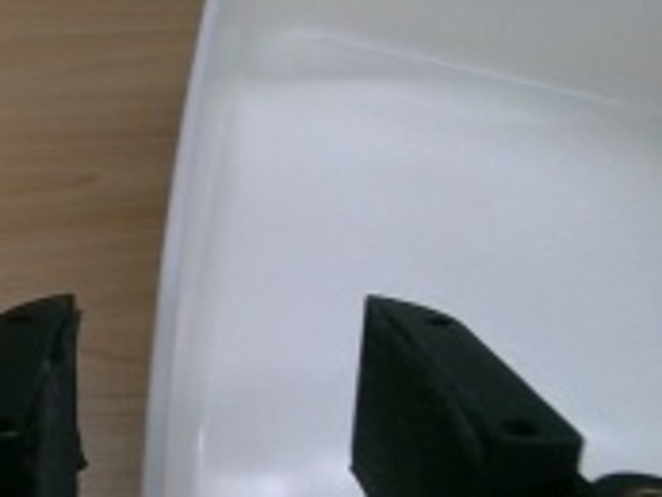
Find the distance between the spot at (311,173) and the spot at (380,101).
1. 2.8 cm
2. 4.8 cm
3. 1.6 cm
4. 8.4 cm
2. 4.8 cm
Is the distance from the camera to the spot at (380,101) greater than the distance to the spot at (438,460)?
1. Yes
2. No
1. Yes
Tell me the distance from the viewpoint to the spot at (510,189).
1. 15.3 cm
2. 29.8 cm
2. 29.8 cm
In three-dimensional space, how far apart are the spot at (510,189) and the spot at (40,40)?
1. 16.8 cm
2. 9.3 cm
1. 16.8 cm
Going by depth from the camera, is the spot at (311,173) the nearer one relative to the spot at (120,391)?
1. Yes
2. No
2. No
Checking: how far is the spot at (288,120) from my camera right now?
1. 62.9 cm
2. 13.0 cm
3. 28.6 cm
3. 28.6 cm
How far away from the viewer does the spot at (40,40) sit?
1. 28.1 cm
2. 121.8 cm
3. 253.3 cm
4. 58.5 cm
1. 28.1 cm
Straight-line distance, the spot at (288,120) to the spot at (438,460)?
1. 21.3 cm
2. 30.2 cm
1. 21.3 cm
